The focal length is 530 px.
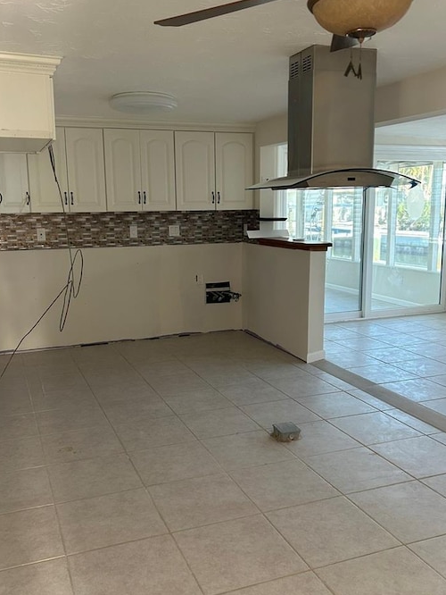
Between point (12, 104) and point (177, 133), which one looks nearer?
point (12, 104)

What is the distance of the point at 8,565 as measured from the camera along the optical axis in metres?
2.04

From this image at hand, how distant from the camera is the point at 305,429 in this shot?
326cm

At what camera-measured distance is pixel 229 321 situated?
5902 mm

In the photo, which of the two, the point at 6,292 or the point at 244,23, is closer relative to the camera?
the point at 244,23

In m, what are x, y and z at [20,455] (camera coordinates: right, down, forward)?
(-1.14, 0.88, 2.94)

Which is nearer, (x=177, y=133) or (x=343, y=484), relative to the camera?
(x=343, y=484)

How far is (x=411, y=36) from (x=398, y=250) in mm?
4143

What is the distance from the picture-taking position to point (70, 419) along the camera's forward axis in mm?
3434

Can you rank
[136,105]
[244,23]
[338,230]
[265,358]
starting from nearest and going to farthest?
[244,23] < [136,105] < [265,358] < [338,230]

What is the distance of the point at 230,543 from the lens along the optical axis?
7.11ft

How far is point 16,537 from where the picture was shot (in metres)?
2.21

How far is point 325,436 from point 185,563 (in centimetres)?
135

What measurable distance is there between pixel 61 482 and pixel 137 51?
2294 millimetres

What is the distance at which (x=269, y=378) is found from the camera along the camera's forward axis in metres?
4.22

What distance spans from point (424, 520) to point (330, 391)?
5.30ft

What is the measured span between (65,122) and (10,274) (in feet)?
4.92

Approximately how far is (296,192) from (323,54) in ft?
13.2

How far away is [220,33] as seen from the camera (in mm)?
2612

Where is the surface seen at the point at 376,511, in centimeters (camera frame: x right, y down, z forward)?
(69, 96, 239)

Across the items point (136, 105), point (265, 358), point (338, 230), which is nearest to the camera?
point (136, 105)

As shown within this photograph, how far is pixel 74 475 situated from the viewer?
2717 mm

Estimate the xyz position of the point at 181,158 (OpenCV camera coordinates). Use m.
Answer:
(-0.42, -1.40, 5.37)
